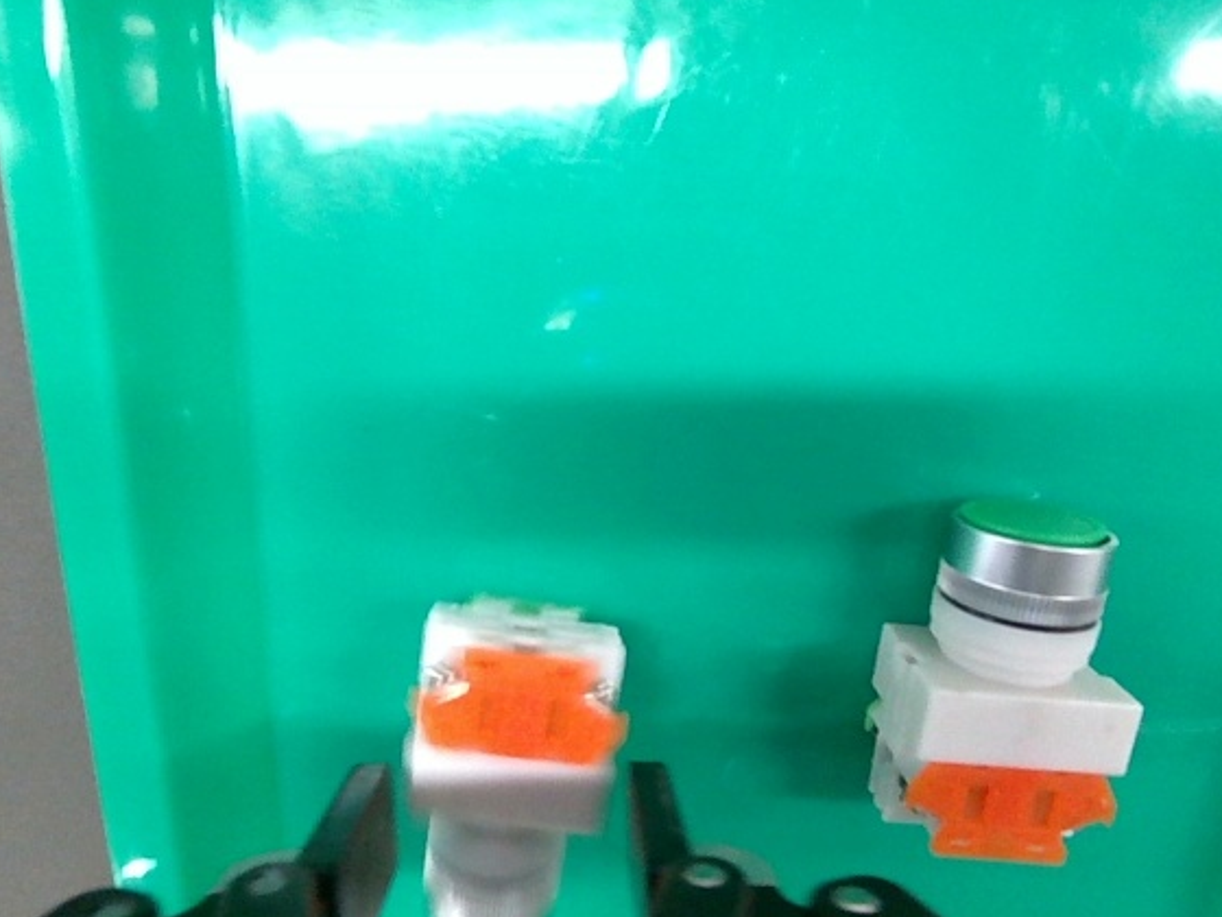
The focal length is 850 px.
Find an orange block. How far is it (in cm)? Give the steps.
Location: (1000, 813)
Edge pixels: (912, 807), (1112, 822)
Size in pixels = sqrt((1112 - 912)^2 + (822 - 807)^2) = 201 px
Actual size ≈ 3.5 cm
Depth = focal length * actual size / size in pixels = 850 * 3.5 / 201 = 14.8 cm
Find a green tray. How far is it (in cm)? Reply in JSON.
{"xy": [640, 308], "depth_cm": 15.6}
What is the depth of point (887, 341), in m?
0.15
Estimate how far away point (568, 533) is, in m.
0.17
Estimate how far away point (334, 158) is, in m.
0.15
